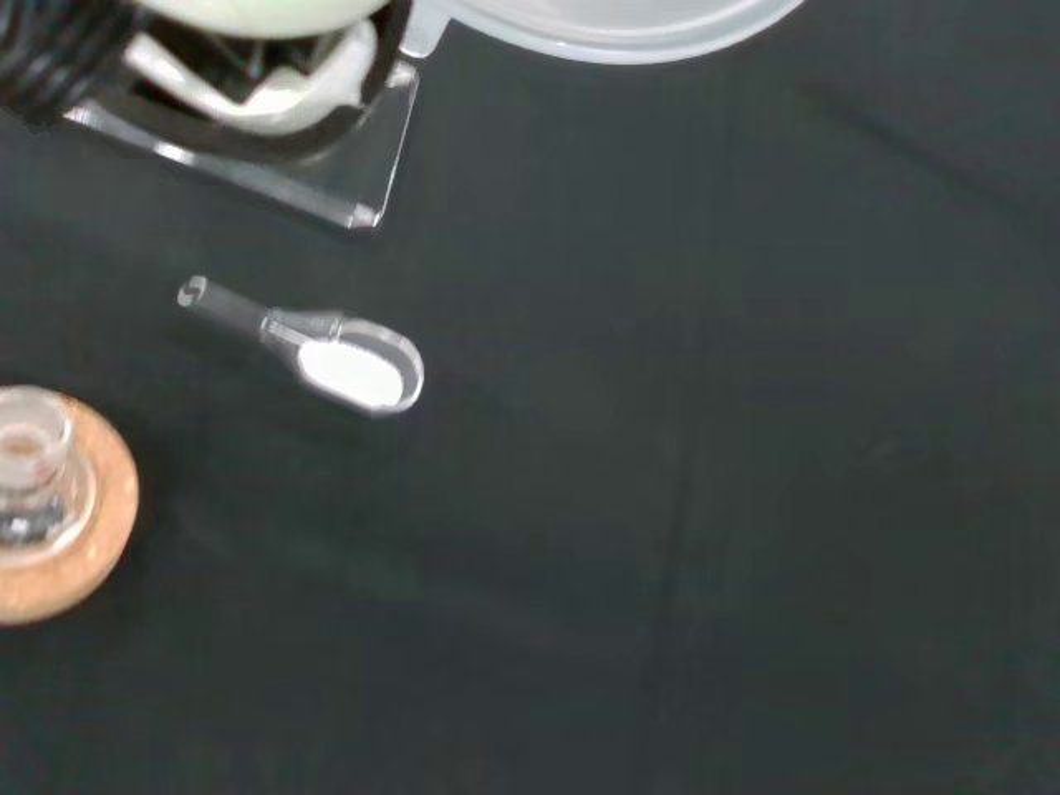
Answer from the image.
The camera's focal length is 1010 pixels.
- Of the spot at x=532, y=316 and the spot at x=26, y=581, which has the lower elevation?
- The spot at x=532, y=316
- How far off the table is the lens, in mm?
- 411 mm
